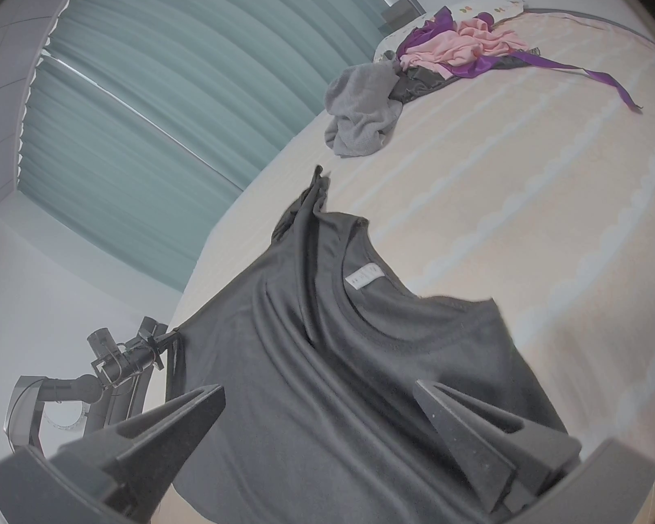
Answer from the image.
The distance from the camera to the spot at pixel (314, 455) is 12 cm.
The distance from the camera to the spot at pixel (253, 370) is 23 cm.
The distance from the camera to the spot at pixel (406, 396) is 12 cm.
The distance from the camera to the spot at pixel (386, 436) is 11 cm.
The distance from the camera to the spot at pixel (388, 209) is 23 cm.
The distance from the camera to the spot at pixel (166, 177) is 140 cm.
